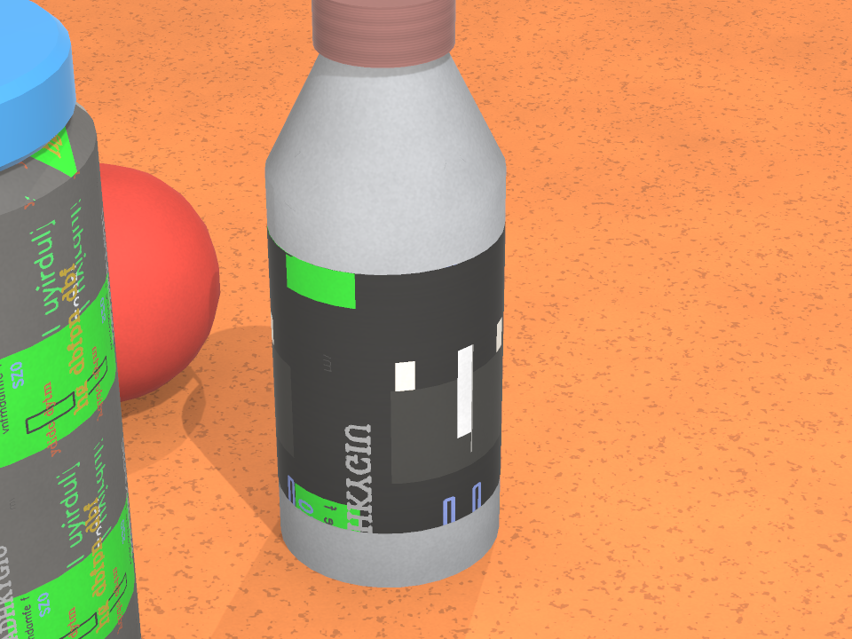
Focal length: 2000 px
camera range to the point at column 441, row 288: 42.1 cm
spatial distance the point at column 441, row 288 to the bottle at pixel column 387, row 302: 1.2 cm
depth at the bottle at pixel column 387, row 302: 42.0 cm
the point at column 843, row 558 camera depth: 46.5 cm
camera range to the point at column 382, row 399: 43.1 cm
depth offset the point at column 672, row 219 relative to the point at column 494, row 449: 16.5 cm
farther from camera (the point at column 82, row 82 vs the point at column 315, row 65): the point at column 82, row 82
the point at column 382, row 399 ↔ the point at column 315, row 65 distance: 7.3 cm
